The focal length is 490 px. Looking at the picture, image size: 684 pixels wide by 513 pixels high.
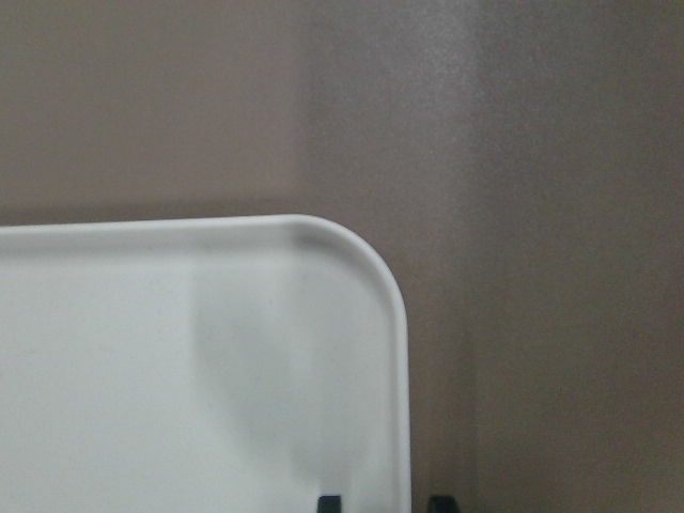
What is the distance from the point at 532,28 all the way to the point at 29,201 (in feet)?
0.61

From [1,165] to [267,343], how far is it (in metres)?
0.13

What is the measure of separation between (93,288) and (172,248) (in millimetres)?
32

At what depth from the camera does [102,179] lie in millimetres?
180

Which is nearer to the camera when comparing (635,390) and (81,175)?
(635,390)

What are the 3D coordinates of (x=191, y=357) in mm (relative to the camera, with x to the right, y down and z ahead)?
(-50, 34, 165)

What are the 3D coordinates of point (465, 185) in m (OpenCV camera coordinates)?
(0.039, -0.022, 0.156)

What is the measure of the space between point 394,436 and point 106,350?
10.1 centimetres

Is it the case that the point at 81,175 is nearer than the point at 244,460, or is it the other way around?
the point at 244,460

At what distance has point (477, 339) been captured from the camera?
155mm

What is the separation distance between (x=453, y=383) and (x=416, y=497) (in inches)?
1.50

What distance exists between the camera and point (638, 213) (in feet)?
0.48

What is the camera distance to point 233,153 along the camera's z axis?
171 mm

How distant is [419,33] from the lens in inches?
6.27

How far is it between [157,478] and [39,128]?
134 mm

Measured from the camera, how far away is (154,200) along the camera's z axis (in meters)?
0.18

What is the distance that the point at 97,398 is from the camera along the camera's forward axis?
0.550 feet

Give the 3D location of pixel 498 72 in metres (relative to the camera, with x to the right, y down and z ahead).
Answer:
(0.049, -0.057, 0.155)

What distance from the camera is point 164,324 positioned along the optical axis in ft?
0.55

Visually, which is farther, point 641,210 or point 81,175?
point 81,175

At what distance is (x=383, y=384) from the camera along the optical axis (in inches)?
6.16
